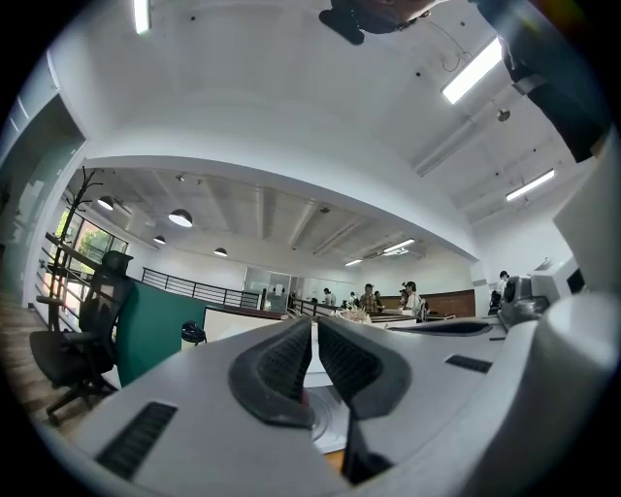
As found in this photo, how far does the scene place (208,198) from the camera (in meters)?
3.63

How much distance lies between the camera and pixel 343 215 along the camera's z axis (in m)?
4.04

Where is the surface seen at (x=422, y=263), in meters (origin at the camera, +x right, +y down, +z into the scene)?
(3.723, 0.516, 4.230)

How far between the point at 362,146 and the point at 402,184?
0.81m

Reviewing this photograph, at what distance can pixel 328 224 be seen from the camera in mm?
4558

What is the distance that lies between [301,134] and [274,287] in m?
4.95

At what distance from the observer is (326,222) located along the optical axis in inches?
176.40

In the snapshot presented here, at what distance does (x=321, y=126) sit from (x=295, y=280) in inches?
195.11

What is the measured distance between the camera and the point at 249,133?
50.49 inches

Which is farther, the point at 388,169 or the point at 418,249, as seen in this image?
the point at 418,249

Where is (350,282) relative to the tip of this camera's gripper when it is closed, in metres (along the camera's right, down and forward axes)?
(1.579, 1.361, 5.645)

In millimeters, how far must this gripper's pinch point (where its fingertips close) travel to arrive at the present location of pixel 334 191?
1376

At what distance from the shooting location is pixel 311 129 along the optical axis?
5.246 ft

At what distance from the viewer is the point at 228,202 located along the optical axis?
3862 mm

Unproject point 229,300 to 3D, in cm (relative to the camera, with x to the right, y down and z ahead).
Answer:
(-314.4, 200.3, 501.2)

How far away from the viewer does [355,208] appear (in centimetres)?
151.4

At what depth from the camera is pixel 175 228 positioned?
452.9 centimetres

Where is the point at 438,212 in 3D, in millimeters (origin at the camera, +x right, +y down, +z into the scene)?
(2213, -634, 2062)

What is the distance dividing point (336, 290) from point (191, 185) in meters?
5.93

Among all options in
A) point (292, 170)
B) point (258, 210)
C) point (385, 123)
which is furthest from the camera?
point (258, 210)

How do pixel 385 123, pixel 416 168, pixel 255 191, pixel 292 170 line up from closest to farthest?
pixel 292 170 → pixel 385 123 → pixel 416 168 → pixel 255 191

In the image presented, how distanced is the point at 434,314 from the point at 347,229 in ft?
12.68

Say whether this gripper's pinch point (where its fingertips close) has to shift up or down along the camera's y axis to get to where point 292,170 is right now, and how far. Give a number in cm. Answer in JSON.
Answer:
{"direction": "up", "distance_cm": 77.6}

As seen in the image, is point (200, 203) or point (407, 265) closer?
point (200, 203)

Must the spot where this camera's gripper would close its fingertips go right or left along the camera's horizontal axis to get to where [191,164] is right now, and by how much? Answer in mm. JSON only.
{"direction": "left", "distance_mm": 1139}

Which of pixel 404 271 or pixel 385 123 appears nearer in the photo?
pixel 385 123

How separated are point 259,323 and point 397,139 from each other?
9.855ft
